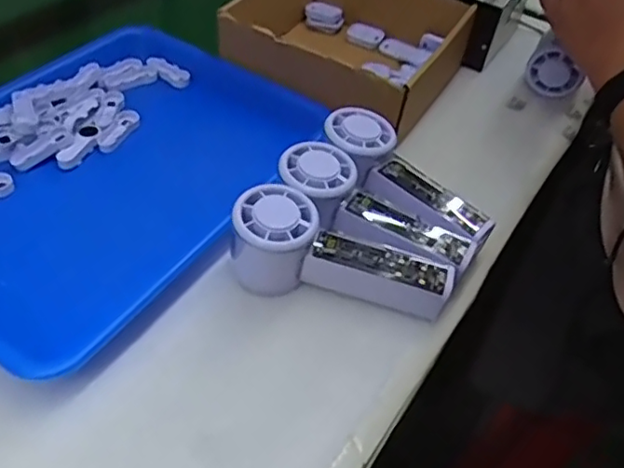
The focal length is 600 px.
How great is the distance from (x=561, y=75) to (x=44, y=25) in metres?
0.99

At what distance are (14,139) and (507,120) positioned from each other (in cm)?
46.1

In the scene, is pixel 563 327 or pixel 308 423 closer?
pixel 308 423

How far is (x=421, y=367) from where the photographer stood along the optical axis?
1.328ft

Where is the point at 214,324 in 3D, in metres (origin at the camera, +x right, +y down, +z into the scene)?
(-0.066, 0.061, 0.407)

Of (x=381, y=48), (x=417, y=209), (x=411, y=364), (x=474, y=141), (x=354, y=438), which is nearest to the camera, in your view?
(x=354, y=438)

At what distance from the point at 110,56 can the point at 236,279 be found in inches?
11.65

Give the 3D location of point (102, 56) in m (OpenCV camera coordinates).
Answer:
(-0.202, -0.172, 0.584)

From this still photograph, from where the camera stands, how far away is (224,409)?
370mm

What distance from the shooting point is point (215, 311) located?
41.3 centimetres

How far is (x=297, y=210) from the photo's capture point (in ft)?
1.35

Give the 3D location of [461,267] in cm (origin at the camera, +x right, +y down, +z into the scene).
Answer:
(10.5, 2.3, 42.4)

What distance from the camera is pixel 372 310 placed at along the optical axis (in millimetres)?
422

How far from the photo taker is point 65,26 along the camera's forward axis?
1.19 meters

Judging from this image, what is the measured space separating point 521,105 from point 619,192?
134 mm

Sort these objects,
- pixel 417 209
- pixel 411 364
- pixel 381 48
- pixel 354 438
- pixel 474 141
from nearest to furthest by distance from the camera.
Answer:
1. pixel 354 438
2. pixel 411 364
3. pixel 417 209
4. pixel 474 141
5. pixel 381 48

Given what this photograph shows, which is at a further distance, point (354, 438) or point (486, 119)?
point (486, 119)

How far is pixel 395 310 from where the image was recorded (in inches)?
16.46

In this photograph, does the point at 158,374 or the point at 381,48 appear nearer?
the point at 158,374

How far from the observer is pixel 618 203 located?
2.015 feet

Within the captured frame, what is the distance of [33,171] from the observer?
484mm

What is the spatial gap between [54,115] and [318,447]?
1.166 feet

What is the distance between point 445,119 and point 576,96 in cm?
15.3
